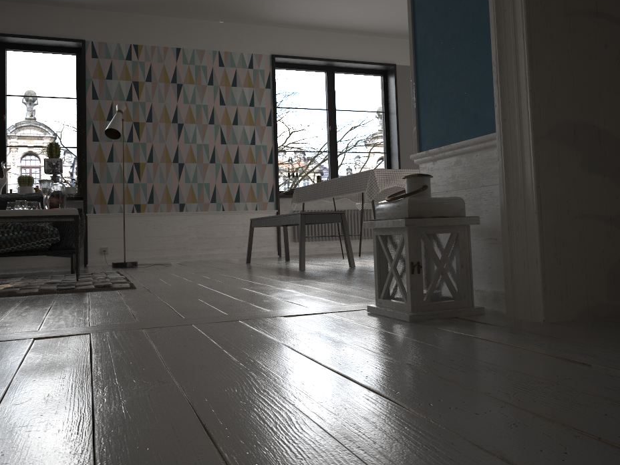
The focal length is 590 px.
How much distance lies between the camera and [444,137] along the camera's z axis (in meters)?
2.24

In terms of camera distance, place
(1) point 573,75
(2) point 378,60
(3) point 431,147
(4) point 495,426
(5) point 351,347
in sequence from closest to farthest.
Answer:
(4) point 495,426 < (5) point 351,347 < (1) point 573,75 < (3) point 431,147 < (2) point 378,60

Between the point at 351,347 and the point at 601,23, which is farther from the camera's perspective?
the point at 601,23

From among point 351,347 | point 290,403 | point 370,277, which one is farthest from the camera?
point 370,277

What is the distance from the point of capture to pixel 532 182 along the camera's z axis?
5.82 ft

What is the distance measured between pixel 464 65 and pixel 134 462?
178 centimetres

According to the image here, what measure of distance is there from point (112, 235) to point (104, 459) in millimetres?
6408

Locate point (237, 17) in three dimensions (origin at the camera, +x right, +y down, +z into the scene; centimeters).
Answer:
(-90, -268, 720)

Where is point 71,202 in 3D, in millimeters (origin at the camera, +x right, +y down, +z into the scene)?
(-2818, -353, 6984)

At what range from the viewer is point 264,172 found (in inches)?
297

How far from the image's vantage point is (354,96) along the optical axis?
42160mm

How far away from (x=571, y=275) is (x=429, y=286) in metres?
0.43

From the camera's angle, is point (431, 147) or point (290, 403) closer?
point (290, 403)

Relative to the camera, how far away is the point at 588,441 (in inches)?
31.7

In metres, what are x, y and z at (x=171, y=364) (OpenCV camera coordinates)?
(-0.32, 0.30, 1.38)

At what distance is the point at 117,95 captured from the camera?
6.90 m

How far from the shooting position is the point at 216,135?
24.0 feet

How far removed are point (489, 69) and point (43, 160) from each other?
3699 cm

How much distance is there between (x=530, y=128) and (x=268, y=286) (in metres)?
1.89

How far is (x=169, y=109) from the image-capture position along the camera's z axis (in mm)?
7116

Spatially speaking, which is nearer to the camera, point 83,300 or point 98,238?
point 83,300

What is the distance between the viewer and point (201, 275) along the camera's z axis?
4.44 meters

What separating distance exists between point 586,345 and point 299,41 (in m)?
6.95
